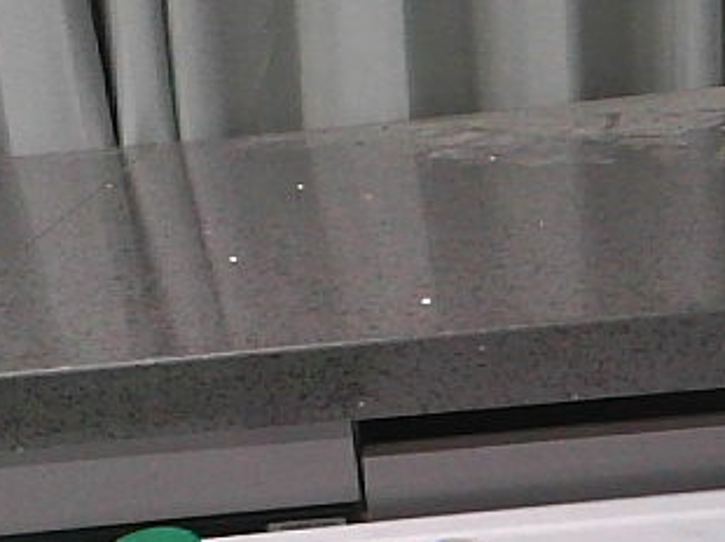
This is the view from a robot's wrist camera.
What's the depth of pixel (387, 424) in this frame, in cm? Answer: I'd estimate 56.5 centimeters.
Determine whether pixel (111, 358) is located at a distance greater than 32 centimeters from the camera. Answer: Yes
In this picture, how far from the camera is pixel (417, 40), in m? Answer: Depth: 1.116 meters.
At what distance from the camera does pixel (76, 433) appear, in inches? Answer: Its depth is about 21.5 inches.
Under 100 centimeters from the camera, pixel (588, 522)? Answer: Yes
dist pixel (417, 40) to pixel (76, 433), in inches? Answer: Around 26.4 inches, point to point.
